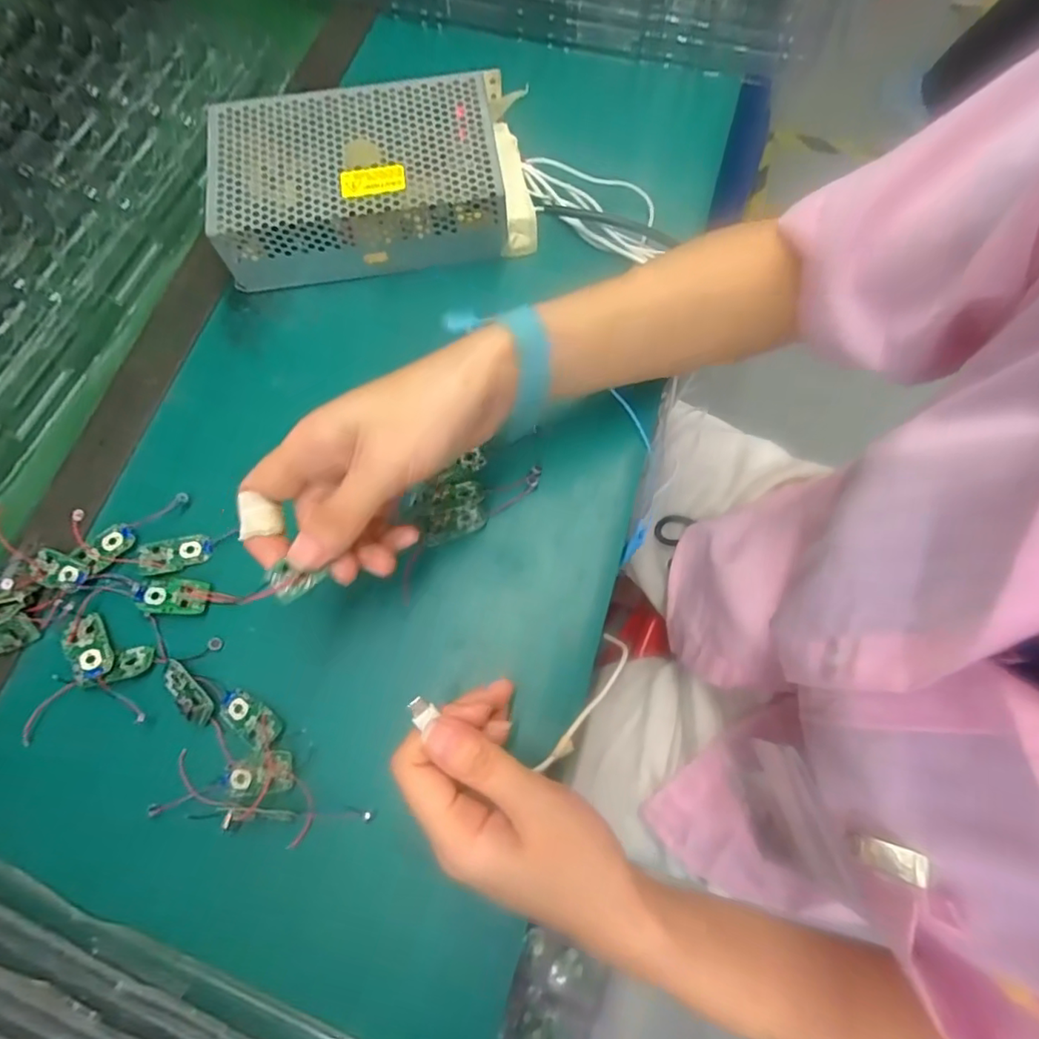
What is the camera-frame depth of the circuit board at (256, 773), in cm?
28.8
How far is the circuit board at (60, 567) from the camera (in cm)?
32.3
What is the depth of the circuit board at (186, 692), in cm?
30.3
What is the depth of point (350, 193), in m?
0.36
